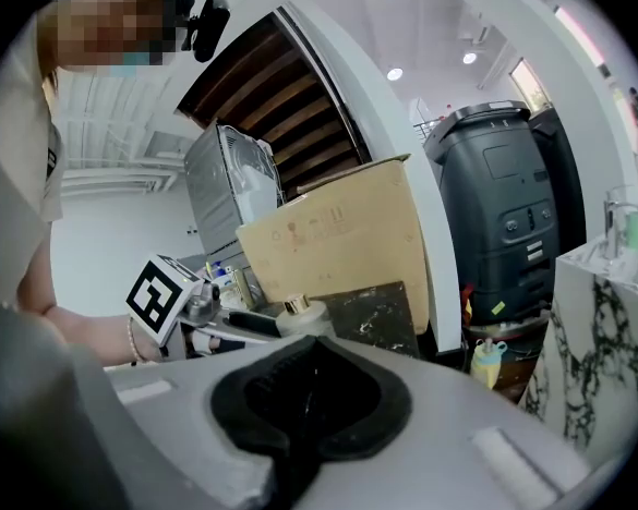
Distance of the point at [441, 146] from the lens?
roughly 535mm

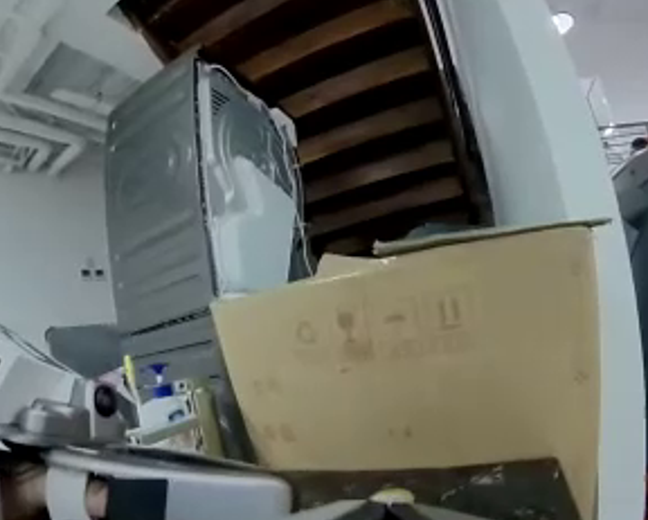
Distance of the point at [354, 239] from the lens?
roughly 2551mm

